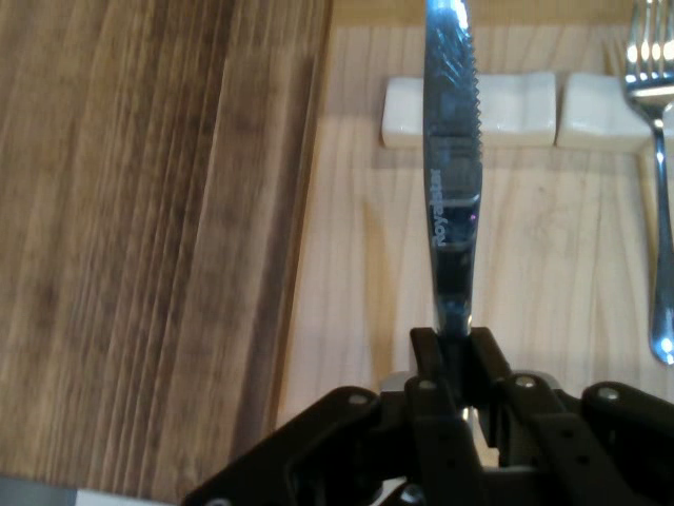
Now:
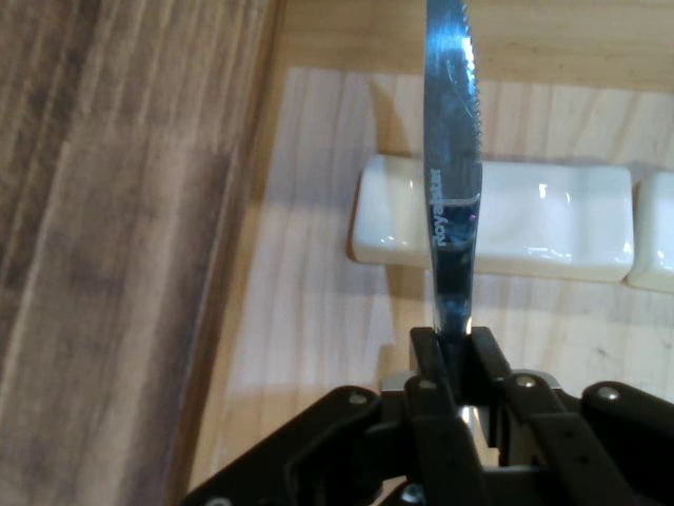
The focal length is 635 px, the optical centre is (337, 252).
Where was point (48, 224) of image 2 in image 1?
[221, 99]
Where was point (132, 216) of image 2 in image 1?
[264, 92]
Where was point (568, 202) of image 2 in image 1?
[516, 96]
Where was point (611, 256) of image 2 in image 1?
[542, 126]
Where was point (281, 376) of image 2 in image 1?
[340, 219]
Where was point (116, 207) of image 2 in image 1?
[256, 88]
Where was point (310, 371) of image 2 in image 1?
[358, 215]
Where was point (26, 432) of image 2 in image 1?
[220, 198]
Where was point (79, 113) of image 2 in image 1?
[231, 43]
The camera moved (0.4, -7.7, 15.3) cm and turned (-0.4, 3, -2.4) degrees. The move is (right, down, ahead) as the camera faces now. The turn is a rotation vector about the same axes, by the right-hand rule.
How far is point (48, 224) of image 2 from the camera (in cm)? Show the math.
Match in image 1: (221, 99)
Lens distortion: small
Without the rotation = (221, 99) rotated by (0.4, -3, 2.4) degrees = (193, 87)
Shift in x = 193 - 48 = 145 px
Pixels from centre = 193 - 337 = -144 px
Depth = (focal length · move right - pixels from centre · move ahead) / shift = (635 · 0.4 - (-144) · 15.3) / 145 = (254 - (-2203.2)) / 145 = 2457.2 / 145 = 16.9 cm
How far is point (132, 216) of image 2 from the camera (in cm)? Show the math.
Match in image 1: (264, 92)
Lens distortion: small
Without the rotation = (264, 92) rotated by (0.4, -3, 2.4) degrees = (237, 82)
Shift in y = 82 - 216 = -134 px
Pixels from centre = 82 - 252 = -170 px
Depth = (focal length · move down - pixels from centre · move ahead) / shift = (635 · (-7.7) - (-170) · 15.3) / (-134) = (-4889.5 - (-2601)) / (-134) = -2288.5 / (-134) = 17.1 cm
